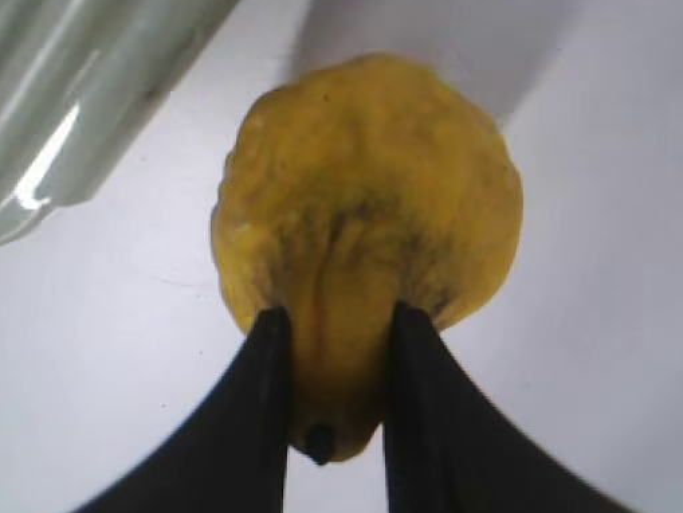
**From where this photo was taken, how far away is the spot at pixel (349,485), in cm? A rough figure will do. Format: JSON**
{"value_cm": 27}

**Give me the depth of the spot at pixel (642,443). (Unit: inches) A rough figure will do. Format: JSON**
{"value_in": 10}

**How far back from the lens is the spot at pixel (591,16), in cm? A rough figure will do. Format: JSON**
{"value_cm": 19}

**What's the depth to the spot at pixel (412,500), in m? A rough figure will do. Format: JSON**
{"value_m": 0.09}

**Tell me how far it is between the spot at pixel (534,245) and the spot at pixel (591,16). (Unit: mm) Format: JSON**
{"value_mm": 75}

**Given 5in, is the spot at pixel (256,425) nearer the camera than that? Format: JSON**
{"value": true}

